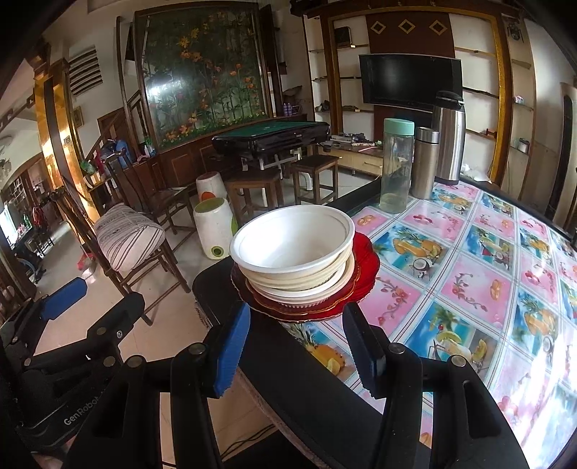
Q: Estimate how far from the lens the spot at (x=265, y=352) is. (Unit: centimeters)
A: about 24.8 centimeters
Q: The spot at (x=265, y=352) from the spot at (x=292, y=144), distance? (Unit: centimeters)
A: about 186.2 centimeters
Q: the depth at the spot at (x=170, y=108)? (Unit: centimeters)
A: about 209.5 centimeters
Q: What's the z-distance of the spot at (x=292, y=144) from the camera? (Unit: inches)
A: about 70.6 inches
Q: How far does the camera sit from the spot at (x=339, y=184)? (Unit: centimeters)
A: about 243.4 centimeters
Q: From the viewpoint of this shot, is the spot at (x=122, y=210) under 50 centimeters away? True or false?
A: false
